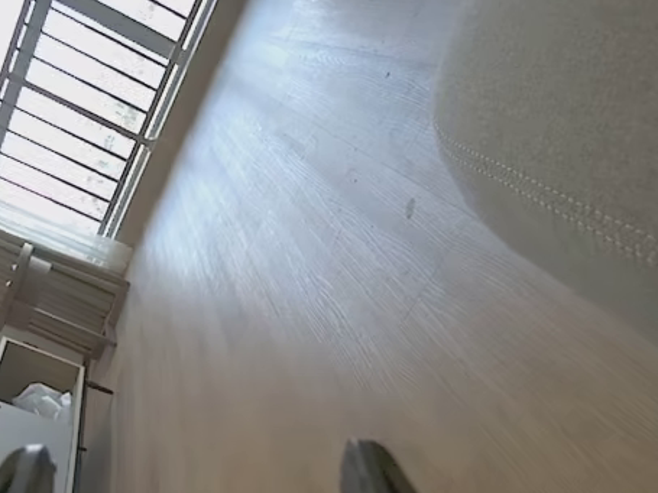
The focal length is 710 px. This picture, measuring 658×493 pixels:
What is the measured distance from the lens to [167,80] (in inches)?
137.70

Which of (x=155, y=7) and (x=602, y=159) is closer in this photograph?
(x=602, y=159)

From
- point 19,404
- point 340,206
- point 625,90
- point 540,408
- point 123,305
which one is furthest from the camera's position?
point 123,305

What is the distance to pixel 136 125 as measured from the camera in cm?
355.2

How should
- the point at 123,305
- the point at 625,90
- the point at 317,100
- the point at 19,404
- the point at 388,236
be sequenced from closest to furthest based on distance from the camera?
the point at 625,90
the point at 388,236
the point at 317,100
the point at 19,404
the point at 123,305

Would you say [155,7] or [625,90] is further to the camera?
[155,7]

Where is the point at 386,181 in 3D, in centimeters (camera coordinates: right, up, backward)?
(9.4, 10.8, -130.3)

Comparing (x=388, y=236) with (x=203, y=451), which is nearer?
(x=388, y=236)

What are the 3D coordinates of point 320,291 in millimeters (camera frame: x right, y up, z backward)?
(-17, -85, -1359)

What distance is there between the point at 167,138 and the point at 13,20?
2.908 ft

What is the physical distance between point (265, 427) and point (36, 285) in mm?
2079

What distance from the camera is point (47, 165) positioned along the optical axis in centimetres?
351.5

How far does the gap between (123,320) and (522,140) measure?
9.600 ft

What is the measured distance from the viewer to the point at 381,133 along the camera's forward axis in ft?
4.632

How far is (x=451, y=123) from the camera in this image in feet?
1.371

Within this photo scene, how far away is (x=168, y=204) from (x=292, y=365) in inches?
77.36

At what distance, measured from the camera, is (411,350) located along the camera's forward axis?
1.014m

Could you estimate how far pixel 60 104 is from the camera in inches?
135.63

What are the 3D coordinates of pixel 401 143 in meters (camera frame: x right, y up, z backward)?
(0.118, 0.171, -1.314)

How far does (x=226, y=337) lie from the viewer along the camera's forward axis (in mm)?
1720

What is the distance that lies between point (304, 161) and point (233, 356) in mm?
487

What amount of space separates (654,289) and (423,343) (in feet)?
2.441

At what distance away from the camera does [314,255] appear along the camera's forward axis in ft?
4.781
